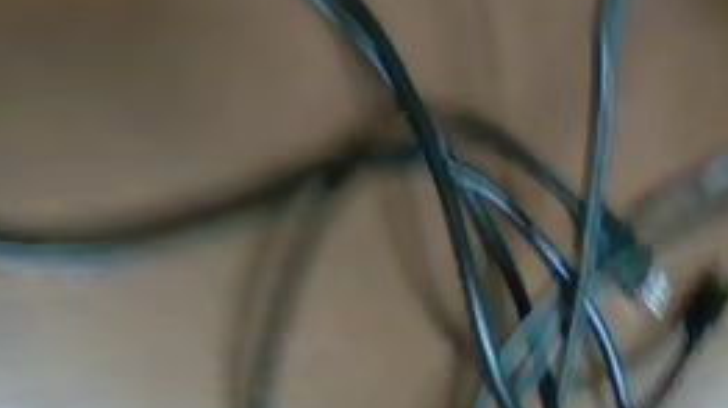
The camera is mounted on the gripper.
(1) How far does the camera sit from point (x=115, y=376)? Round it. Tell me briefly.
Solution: Estimated at 21 centimetres.
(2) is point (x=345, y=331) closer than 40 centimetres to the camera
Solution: yes
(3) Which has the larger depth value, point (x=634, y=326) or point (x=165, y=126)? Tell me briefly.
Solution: Point (x=634, y=326).
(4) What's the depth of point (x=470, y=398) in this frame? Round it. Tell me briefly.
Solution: Estimated at 27 centimetres.
